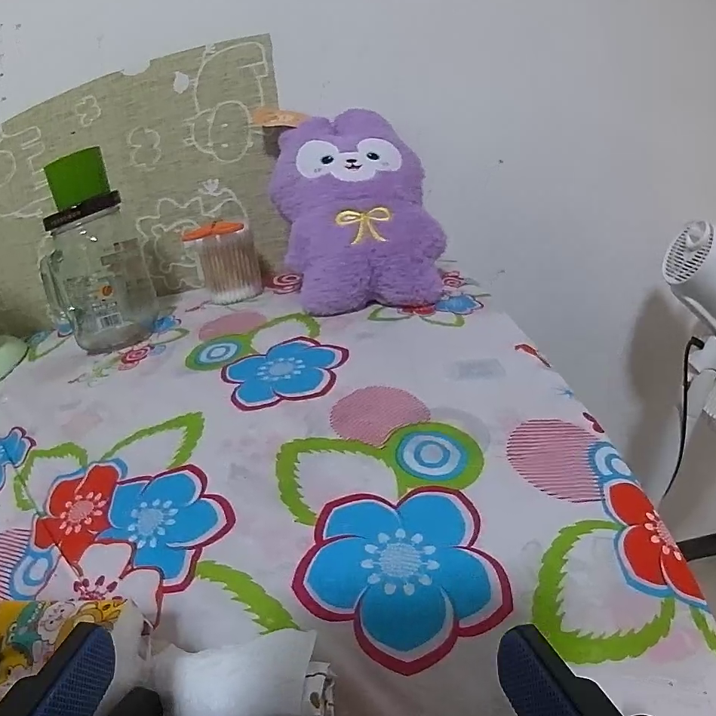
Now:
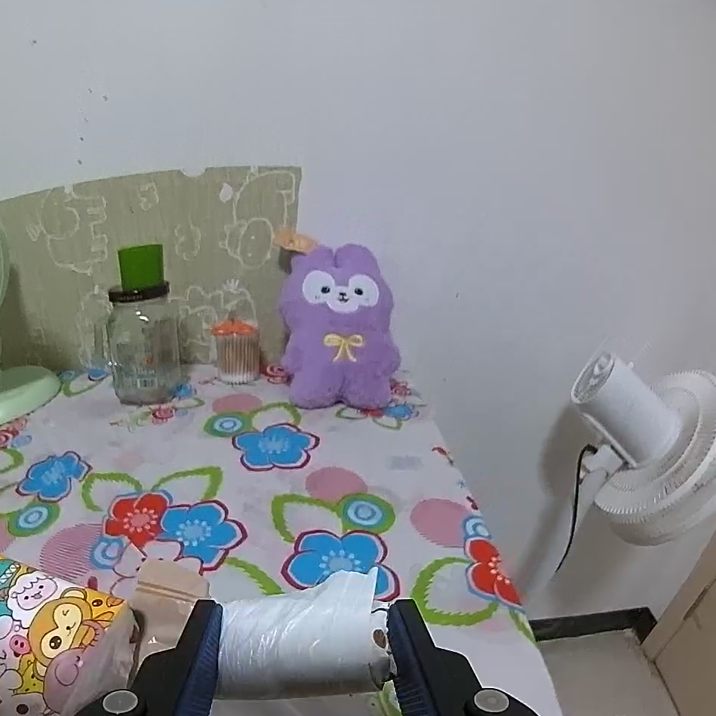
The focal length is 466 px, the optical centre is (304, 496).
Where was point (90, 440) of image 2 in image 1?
[41, 409]
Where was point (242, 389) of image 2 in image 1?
[240, 308]
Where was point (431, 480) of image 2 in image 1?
[524, 391]
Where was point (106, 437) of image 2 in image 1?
[59, 401]
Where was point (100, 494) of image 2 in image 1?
[37, 480]
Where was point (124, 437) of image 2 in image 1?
[81, 396]
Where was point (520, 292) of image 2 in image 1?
[577, 153]
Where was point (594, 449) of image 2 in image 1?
[700, 343]
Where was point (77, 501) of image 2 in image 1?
[8, 497]
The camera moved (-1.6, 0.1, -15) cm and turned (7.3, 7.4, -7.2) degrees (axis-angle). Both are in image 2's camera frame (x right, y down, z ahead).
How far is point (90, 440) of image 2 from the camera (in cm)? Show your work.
In image 1: (41, 409)
Lens distortion: too large to triangulate
Estimated depth ≈ 45.2 cm
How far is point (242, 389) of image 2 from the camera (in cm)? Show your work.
In image 1: (240, 308)
Lens distortion: too large to triangulate
Estimated depth ≈ 56.0 cm
